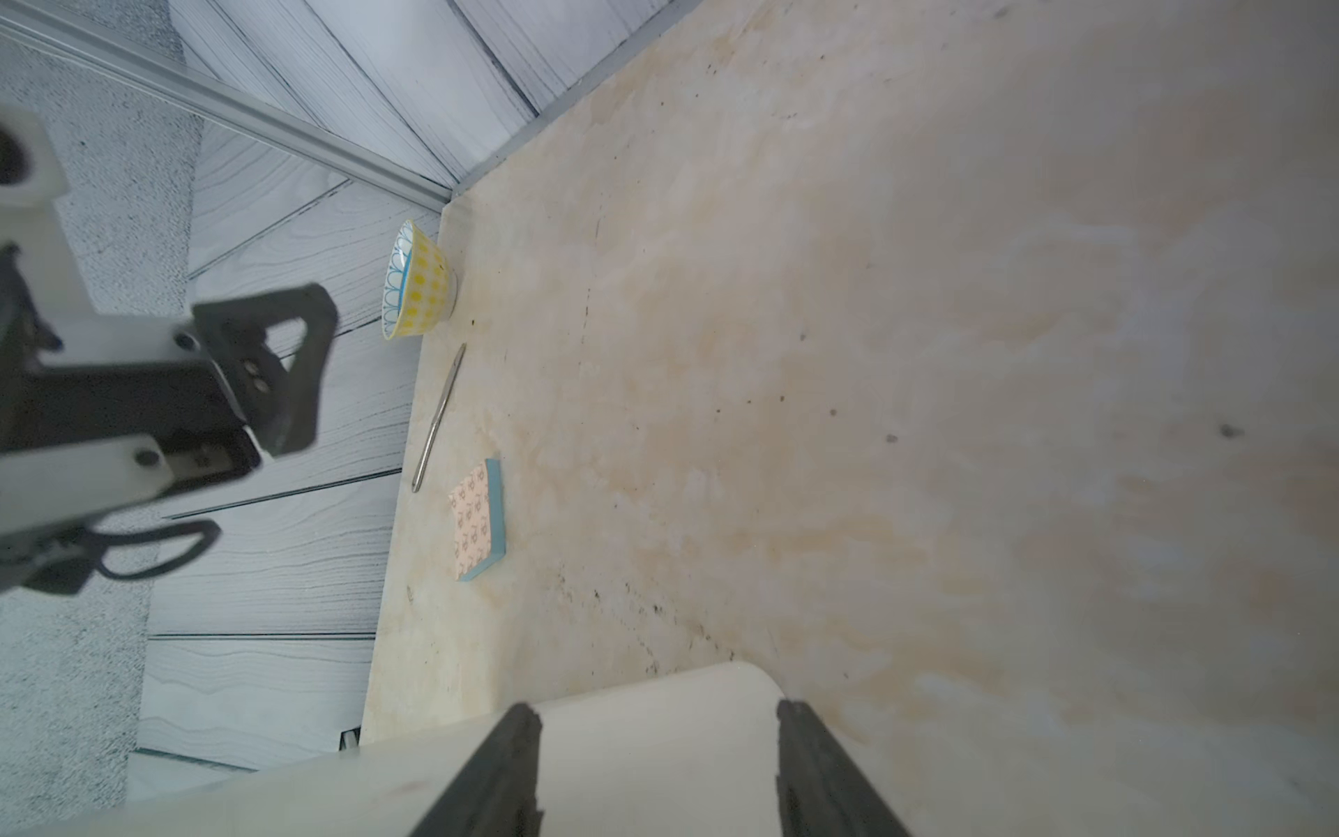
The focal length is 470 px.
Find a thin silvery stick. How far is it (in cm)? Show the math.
Position in the image: (439, 417)
Edge pixels: (413, 492), (462, 344)
Size in the image = √((462 − 413)² + (492 − 344)²) = 156 px
Physical size ≈ 18.9 cm
Distance from the camera = focal length × physical size ÷ size in the image = 470 × 18.9 ÷ 156 = 56.9 cm
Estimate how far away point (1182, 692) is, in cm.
10.6
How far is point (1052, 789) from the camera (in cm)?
12.0
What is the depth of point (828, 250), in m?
0.188
